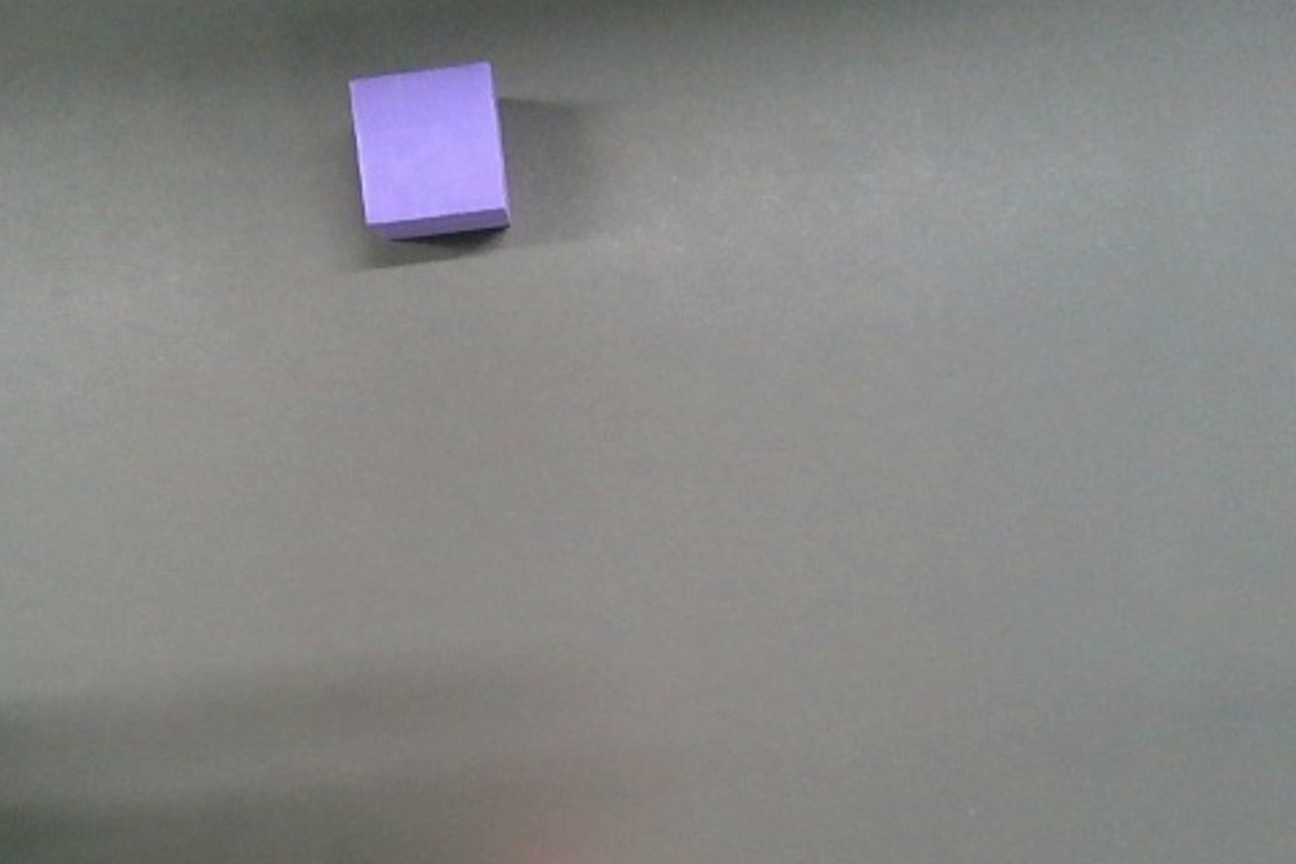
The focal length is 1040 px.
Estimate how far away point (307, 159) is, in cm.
49.7
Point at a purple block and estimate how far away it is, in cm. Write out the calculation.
Pixel: (433, 178)
Edges: (361, 161), (499, 143)
Size in the image = √((499 − 361)² + (161 − 143)²) = 139 px
Real size ≈ 5.9 cm
Distance = focal length × real size / size in the image = 1040 × 5.9 / 139 = 44.1 cm
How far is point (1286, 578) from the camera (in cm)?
52.0
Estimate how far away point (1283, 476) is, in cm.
50.9
